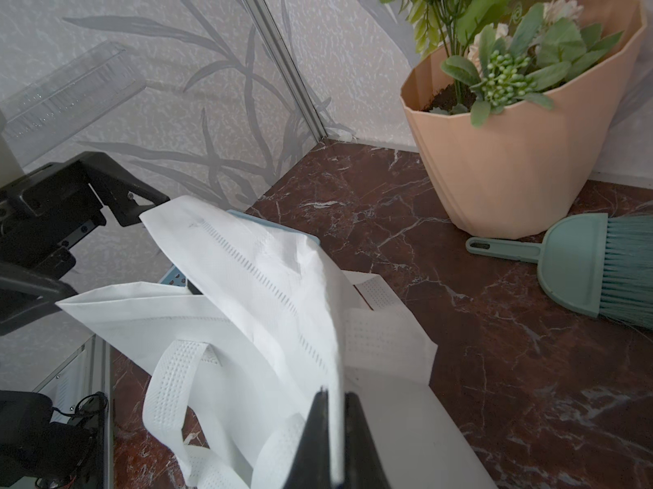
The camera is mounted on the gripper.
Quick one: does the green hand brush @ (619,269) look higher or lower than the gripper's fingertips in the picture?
In the picture, the green hand brush @ (619,269) appears higher than the gripper's fingertips.
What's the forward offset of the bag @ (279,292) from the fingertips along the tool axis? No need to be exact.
Looks like 4 cm.
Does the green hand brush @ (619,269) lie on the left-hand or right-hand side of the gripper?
That's right.
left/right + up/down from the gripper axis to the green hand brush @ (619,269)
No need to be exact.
Move 28 cm right and 5 cm down.
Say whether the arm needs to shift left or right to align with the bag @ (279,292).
Left!
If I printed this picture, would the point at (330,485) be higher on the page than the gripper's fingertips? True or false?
False.
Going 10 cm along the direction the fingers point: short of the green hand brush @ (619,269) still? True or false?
True
